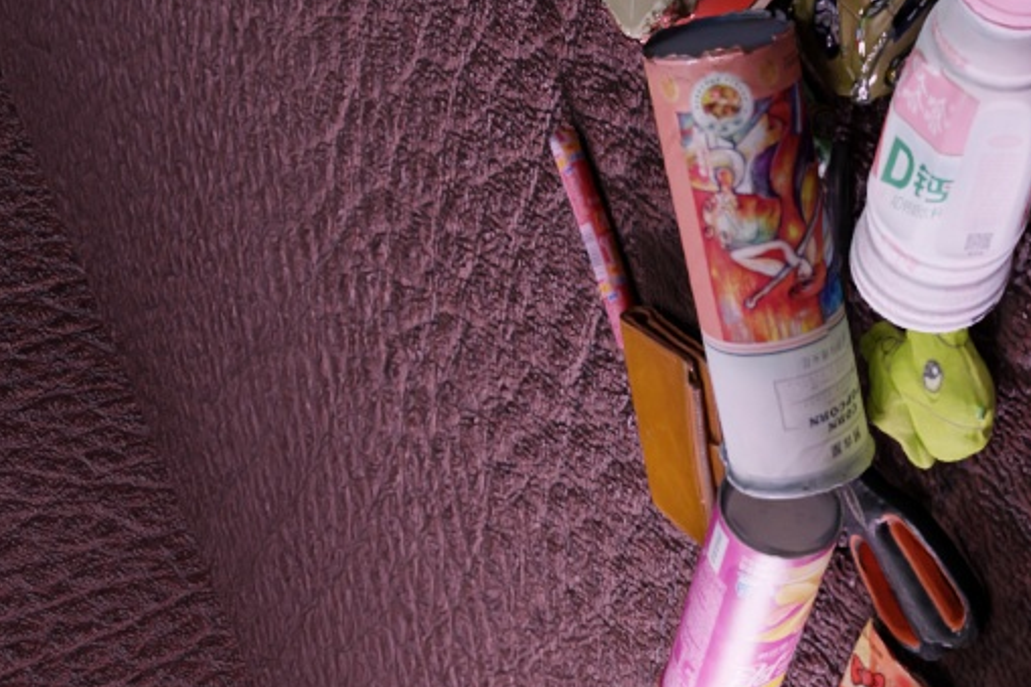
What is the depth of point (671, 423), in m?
1.069
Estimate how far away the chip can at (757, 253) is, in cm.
84.3
